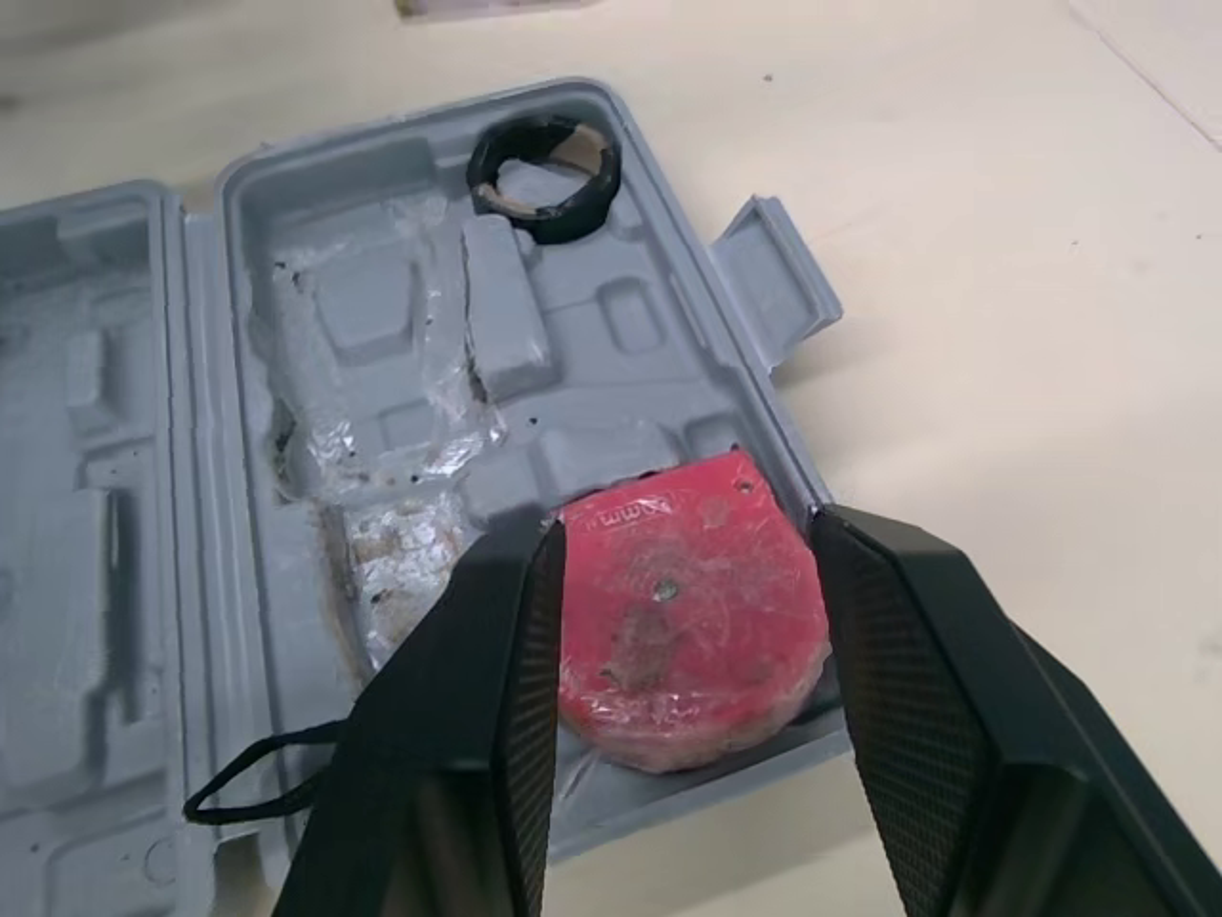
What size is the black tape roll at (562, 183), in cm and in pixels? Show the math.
Actual size ≈ 4.4 cm
Endpoints: (480, 142), (608, 206)
Size in pixels = sqrt((608 - 480)^2 + (206 - 142)^2) = 143 px
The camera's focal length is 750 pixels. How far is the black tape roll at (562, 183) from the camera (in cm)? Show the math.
Distance from the camera = focal length * actual size / size in pixels = 750 * 4.4 / 143 = 23.1 cm
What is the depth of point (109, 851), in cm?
14.7
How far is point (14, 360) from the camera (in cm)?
20.4
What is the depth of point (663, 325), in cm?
21.1
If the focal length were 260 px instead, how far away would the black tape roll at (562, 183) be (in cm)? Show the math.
Distance from the camera = focal length * actual size / size in pixels = 260 * 4.4 / 143 = 8.0 cm
